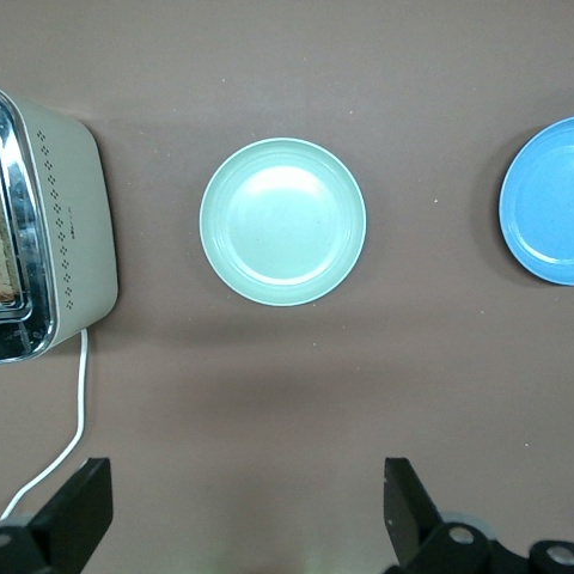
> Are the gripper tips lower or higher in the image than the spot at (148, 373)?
Lower
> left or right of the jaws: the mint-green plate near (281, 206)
Right
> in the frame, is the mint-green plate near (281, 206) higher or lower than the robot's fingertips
Higher
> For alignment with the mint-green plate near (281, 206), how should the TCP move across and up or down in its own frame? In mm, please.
13 mm to the right / 131 mm up
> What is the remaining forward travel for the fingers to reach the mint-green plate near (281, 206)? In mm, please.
417 mm
